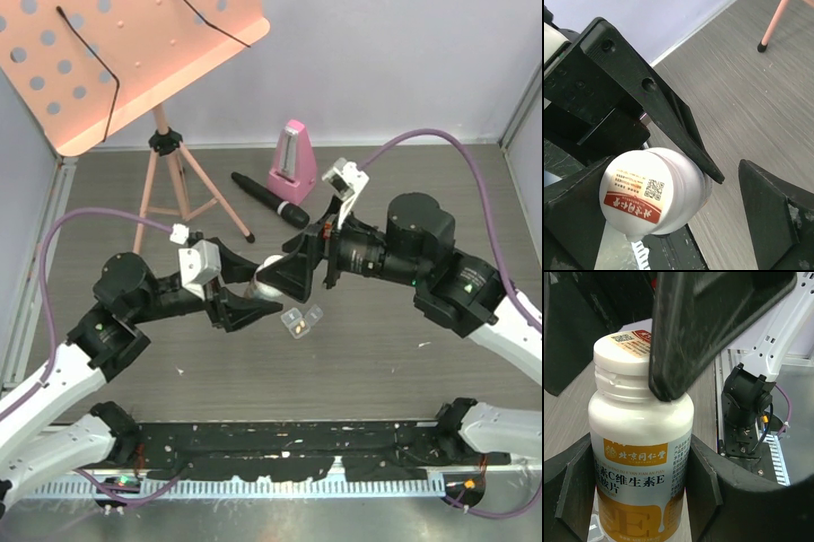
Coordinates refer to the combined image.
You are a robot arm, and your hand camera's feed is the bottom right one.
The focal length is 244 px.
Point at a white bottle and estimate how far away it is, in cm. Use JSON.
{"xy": [641, 424], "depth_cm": 9.5}
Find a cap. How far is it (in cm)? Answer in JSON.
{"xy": [622, 356], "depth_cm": 8.7}
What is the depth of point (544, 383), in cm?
14.1
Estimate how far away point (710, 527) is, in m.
0.08
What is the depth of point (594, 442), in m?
0.11
